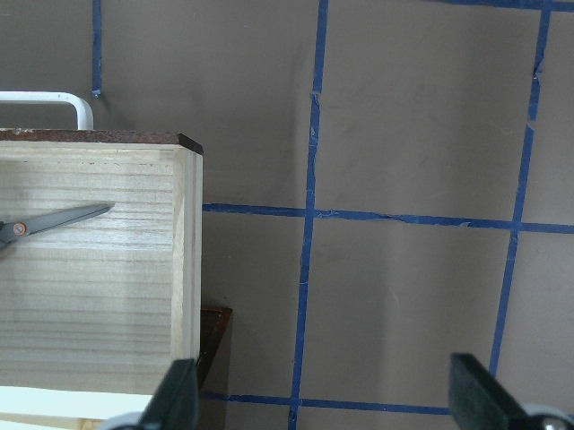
Gripper needs to go left or right to reach the white handle near (x=30, y=98)?
left
From the wrist cam's point of view, where is the scissors relative to the gripper's aim, horizontally and vertically, in inches? Leave out the unit. Count left and up as positive.
[10.1, 0.8]
After a 4 inches push forward along its pointing axis, is the end effector still shy of the white handle near (x=30, y=98)?
Yes.
Along the gripper's pointing direction, how far is the fingertip plane from the scissors, in inches? Leave out the unit.
8.5
How much do I need to move up or down, in my own frame, to center the gripper on the white handle near (x=30, y=98), in inches? Leave out the unit. Use signs: + is up.
5.2
